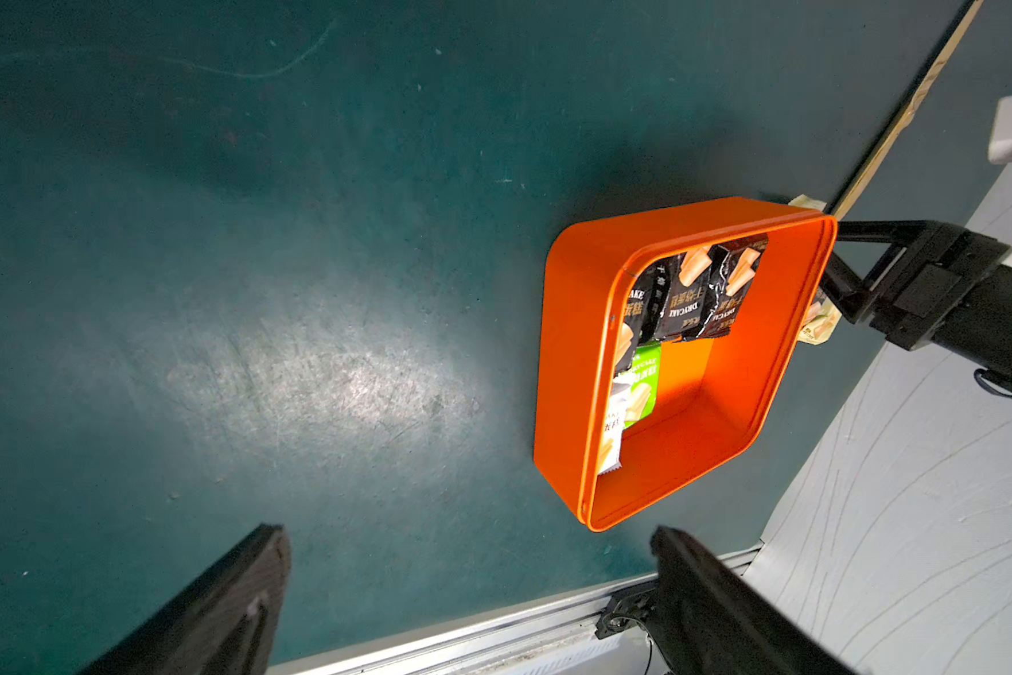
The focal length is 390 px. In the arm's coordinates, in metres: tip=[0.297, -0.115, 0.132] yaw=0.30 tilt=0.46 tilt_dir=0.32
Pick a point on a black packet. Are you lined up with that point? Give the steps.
Black packet: at (730, 254)
Spot straight below the gripper: (363, 342)
Error right in the picture ≈ 0.221 m
Error up in the picture ≈ 0.023 m
Picture right, in the arm's axes = (cos(yaw), sin(yaw)) = (cos(0.30), sin(0.30)) = (0.955, 0.296)
Picture up, in the arm's axes = (-sin(yaw), cos(yaw)) = (-0.296, 0.955)
Move = error right × picture right + error up × picture up = 0.221 × (0.955, 0.296) + 0.023 × (-0.296, 0.955) = (0.204, 0.087) m
Goal = tip + move = (0.297, -0.115) + (0.204, 0.087) = (0.501, -0.028) m
Distance to move = √(0.204² + 0.087²) = 0.222 m
Lined up (within 0.02 m)? 0.222 ≥ 0.02, so no
